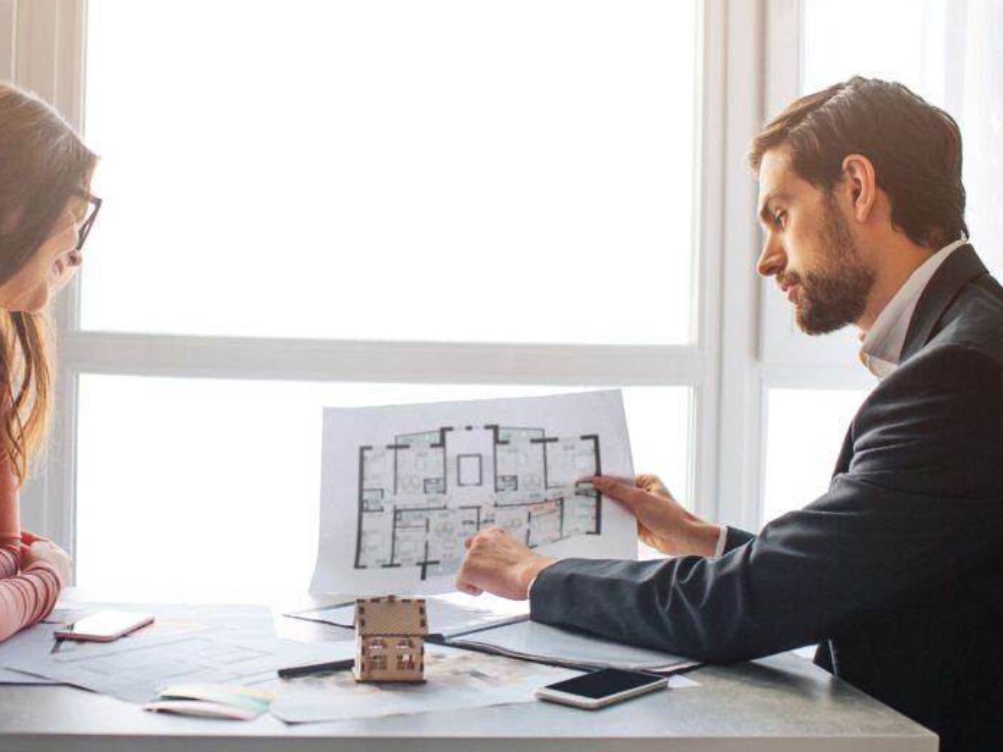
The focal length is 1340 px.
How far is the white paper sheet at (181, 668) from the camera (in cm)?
131.8
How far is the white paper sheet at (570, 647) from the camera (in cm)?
142.7
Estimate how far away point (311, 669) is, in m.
1.296
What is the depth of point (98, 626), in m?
1.461
